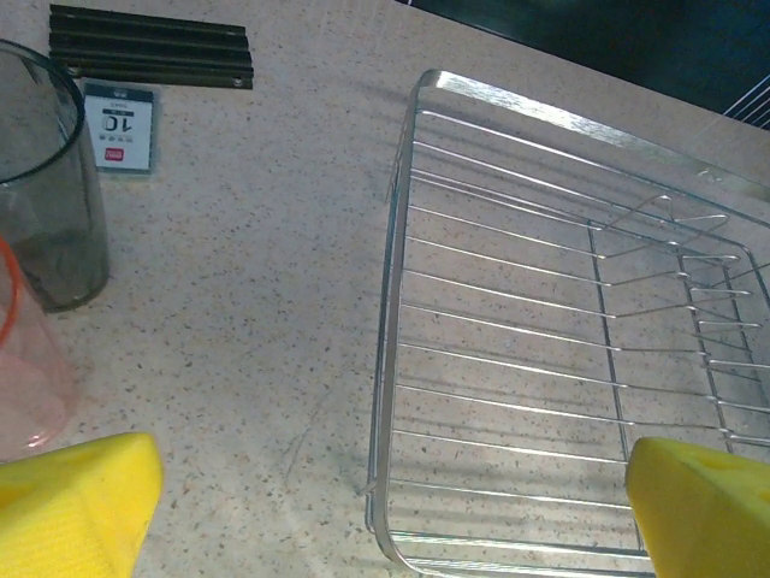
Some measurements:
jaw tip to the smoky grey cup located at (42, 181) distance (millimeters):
183
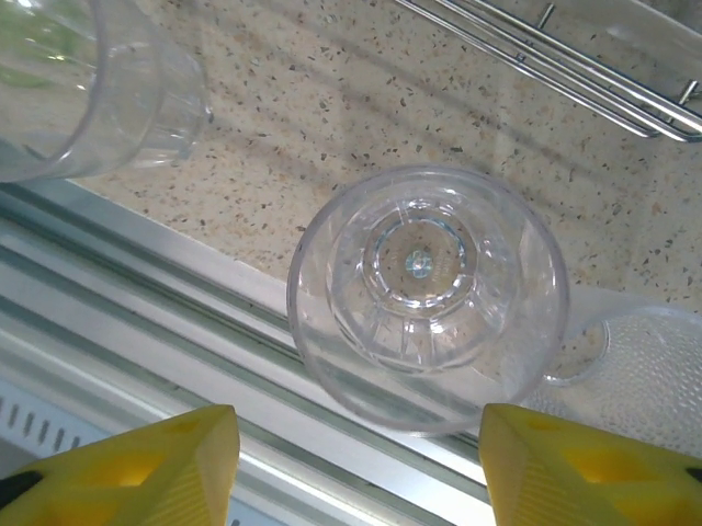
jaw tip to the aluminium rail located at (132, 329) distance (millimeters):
196
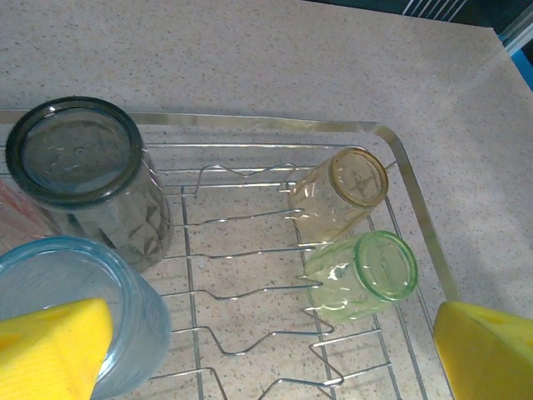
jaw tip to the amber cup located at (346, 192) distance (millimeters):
186
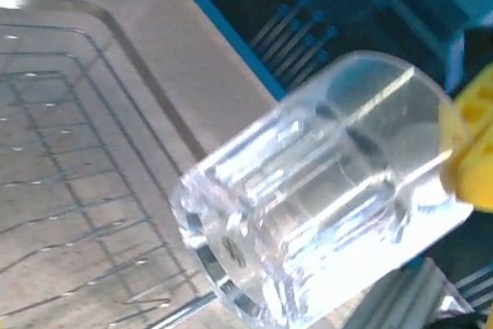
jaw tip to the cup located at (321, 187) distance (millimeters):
71
